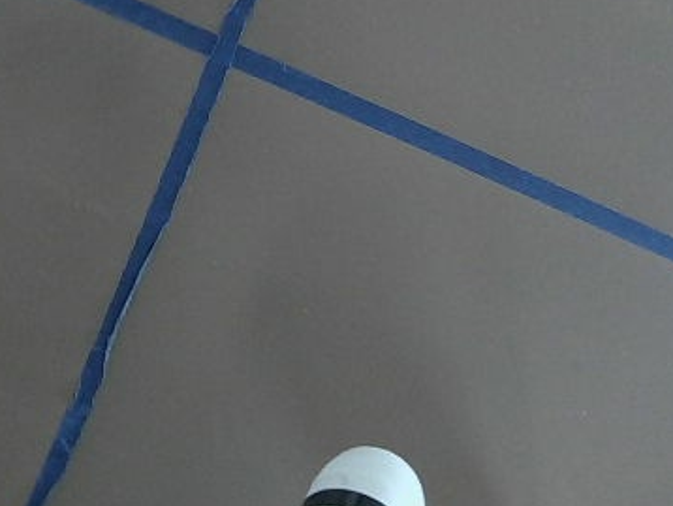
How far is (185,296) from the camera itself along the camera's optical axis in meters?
0.379

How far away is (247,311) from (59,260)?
0.081 meters

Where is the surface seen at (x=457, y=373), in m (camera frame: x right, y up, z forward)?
(0.055, -0.055, 0.402)

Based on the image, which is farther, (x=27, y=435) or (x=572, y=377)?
(x=572, y=377)

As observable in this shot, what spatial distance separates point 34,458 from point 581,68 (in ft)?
0.964

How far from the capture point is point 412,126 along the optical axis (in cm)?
38.8

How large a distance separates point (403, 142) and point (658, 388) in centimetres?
17.1

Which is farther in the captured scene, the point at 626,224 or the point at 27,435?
the point at 626,224

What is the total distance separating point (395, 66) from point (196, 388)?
164 mm

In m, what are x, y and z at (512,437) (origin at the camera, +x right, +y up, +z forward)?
(0.082, -0.086, 0.409)

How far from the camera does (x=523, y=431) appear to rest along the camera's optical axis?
410 millimetres

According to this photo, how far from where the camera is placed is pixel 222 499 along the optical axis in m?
0.389

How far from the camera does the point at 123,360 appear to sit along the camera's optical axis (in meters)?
0.377

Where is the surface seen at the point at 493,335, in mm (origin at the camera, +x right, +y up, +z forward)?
(72, -38, 403)

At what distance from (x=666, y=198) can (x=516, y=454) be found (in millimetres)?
138

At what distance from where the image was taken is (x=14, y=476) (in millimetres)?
373

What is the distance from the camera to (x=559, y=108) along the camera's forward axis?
1.309 ft

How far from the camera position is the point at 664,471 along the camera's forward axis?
424 millimetres

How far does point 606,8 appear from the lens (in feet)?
1.307

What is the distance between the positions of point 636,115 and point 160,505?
0.906 ft

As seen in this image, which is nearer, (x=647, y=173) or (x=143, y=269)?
(x=143, y=269)
